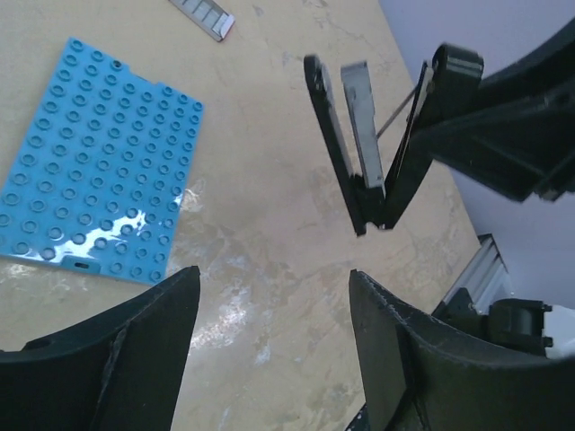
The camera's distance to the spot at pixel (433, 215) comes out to 64.1 cm.
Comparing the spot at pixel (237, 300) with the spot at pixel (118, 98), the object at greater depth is the spot at pixel (237, 300).
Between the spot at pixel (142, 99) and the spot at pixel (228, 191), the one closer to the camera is the spot at pixel (142, 99).
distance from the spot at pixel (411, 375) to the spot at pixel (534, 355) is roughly 47.5 cm
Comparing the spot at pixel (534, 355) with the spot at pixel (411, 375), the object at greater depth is the spot at pixel (534, 355).
